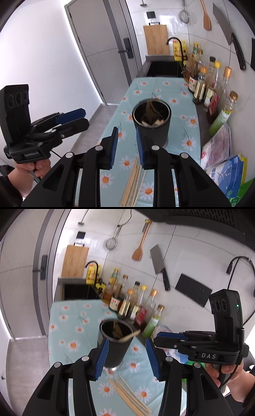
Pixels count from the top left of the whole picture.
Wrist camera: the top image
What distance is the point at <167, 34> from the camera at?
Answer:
It's roughly 0.756 m from the lens.
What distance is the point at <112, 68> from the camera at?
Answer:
It's roughly 1.367 m from the lens.
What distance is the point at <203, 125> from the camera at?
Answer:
It's roughly 0.322 m from the lens.
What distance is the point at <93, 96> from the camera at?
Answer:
It's roughly 1.797 m from the lens.
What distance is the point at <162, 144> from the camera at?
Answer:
It's roughly 0.299 m from the lens.
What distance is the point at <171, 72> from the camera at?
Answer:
It's roughly 0.980 m from the lens.
